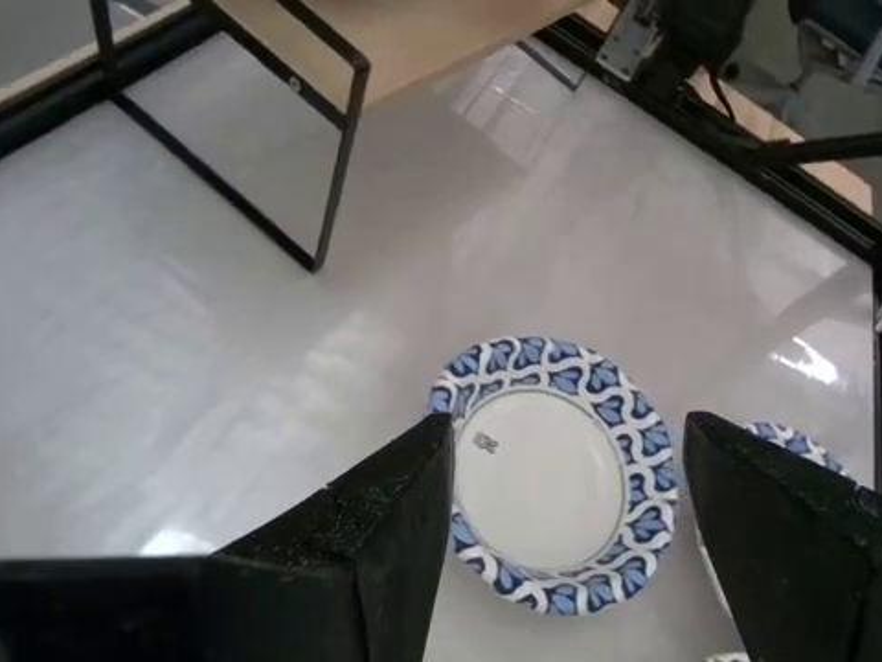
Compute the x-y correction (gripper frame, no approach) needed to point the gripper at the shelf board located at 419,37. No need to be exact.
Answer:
7 cm to the left; 11 cm up.
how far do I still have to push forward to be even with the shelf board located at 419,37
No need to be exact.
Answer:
Roughly 32 cm.
